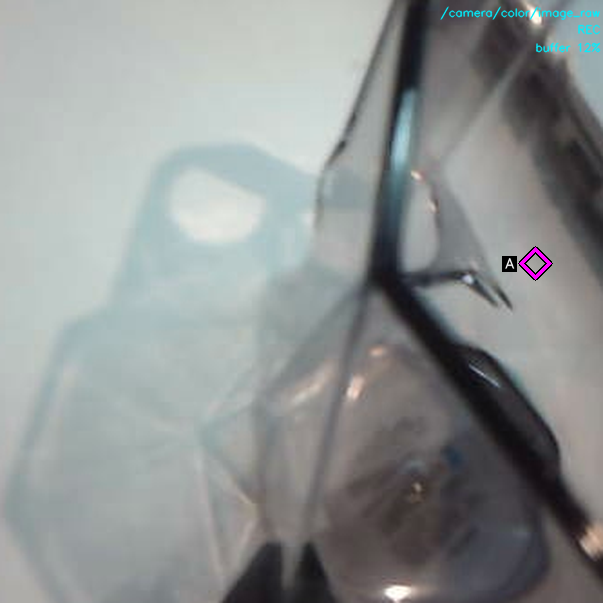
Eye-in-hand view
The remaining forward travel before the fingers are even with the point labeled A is 10.0cm.
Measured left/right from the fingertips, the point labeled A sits 4.7cm right.
